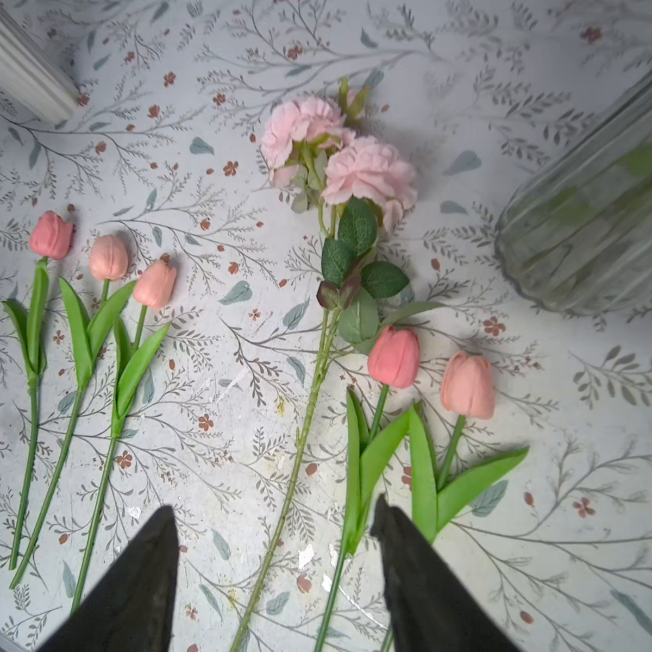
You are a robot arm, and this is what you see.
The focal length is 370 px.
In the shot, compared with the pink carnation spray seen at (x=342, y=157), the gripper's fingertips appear lower.
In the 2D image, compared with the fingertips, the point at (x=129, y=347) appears higher.
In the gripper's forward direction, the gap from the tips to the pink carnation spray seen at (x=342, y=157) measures 25 centimeters.
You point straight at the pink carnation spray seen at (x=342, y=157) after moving 4 centimeters right and 7 centimeters up.
